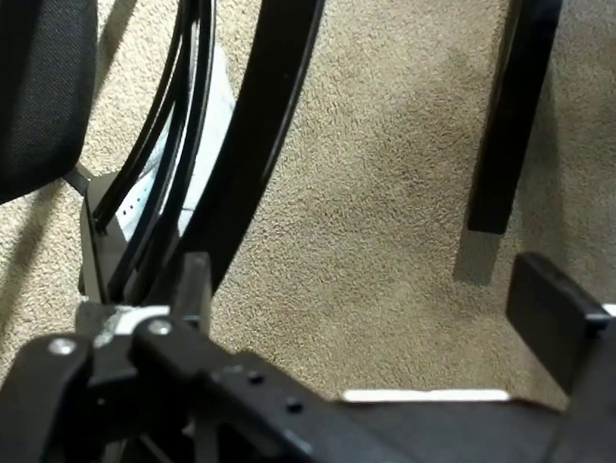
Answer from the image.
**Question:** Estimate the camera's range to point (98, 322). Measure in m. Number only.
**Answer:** 0.21

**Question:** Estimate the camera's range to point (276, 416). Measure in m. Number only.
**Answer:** 0.08

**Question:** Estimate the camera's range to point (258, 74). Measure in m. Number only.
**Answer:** 0.19

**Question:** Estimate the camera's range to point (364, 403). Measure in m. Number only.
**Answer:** 0.10

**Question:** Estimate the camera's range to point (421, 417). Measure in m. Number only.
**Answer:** 0.09

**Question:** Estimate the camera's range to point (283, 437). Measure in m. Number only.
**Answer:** 0.08

